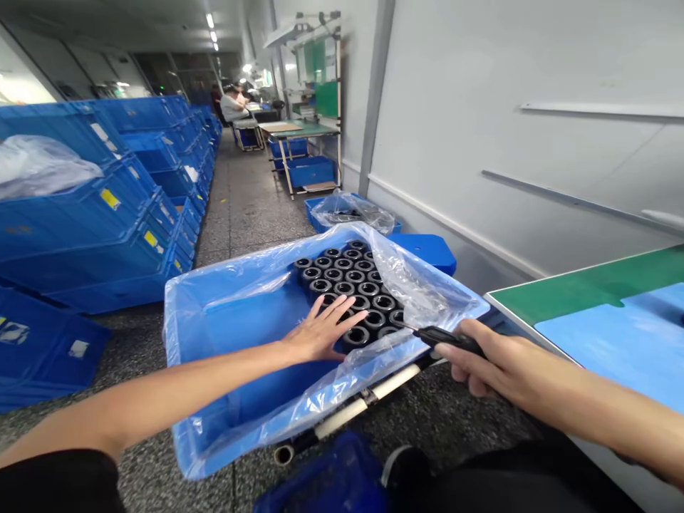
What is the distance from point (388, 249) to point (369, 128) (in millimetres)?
1741

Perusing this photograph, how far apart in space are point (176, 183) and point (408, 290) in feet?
7.210

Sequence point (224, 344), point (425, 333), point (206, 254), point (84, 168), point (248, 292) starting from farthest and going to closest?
point (206, 254) > point (84, 168) > point (248, 292) > point (224, 344) > point (425, 333)

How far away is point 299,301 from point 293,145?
10.189 feet

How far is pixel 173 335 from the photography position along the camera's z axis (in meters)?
0.354

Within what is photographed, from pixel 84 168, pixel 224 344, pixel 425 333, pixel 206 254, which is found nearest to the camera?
pixel 425 333

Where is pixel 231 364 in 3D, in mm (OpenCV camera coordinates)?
(-153, 197, 291)

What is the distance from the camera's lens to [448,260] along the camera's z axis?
3.558 ft

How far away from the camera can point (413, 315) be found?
0.434 m

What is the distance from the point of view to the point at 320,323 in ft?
1.389

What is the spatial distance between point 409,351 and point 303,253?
37.0 centimetres

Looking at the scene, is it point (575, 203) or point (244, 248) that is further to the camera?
point (244, 248)

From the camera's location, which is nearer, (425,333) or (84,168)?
(425,333)

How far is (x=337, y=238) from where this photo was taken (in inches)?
24.60

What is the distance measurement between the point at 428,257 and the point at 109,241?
4.740 ft

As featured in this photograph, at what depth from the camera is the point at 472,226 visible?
123.4 cm

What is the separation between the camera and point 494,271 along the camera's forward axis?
4.228 ft

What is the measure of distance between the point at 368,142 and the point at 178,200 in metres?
1.723

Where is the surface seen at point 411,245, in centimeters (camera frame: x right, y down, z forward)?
(35.0, -7.5, 117.5)

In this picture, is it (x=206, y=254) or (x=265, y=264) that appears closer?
(x=265, y=264)

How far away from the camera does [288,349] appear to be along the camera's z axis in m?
0.361

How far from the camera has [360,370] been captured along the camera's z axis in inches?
12.59

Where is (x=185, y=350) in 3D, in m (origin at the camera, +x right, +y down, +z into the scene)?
(-0.265, 0.211, 0.348)
